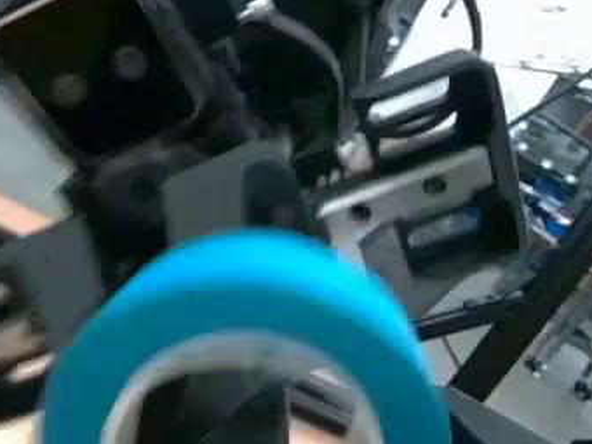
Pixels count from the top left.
[INFO] the blue tape roll @ column 251, row 279 relative offset (hand frame) (m; count right and down and forward as positive): [-0.02, -0.03, -0.03]
